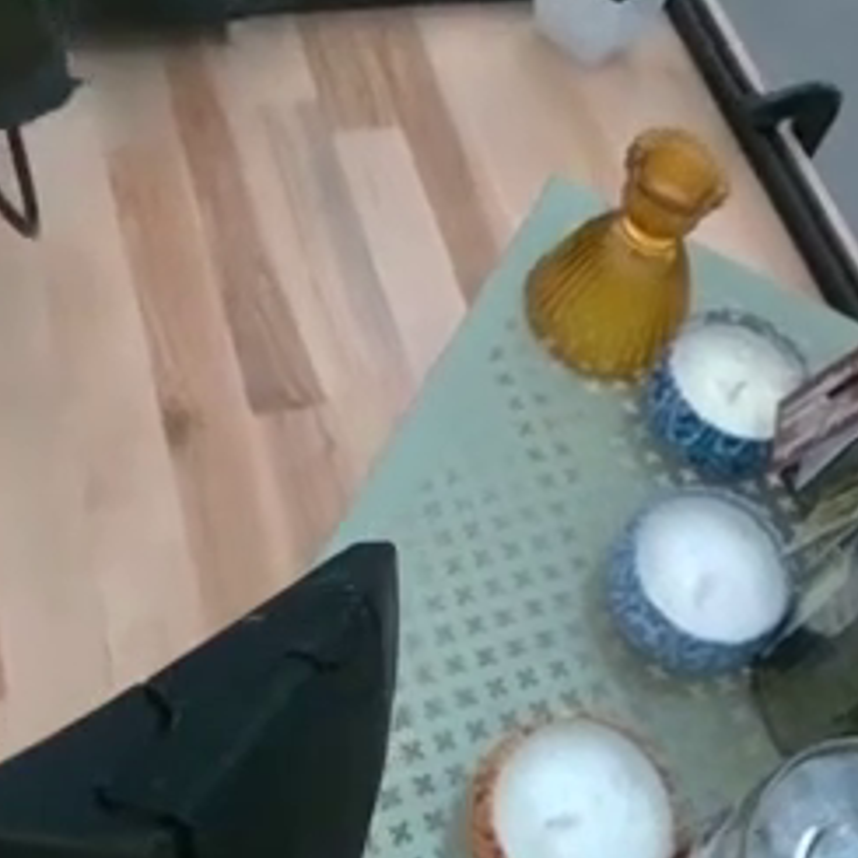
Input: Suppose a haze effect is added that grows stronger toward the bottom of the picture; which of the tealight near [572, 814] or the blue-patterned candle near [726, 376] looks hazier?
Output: the tealight
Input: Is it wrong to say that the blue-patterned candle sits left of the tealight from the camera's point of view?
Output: yes
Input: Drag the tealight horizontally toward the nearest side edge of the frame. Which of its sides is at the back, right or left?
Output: left
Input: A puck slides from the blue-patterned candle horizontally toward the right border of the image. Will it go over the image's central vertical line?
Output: no
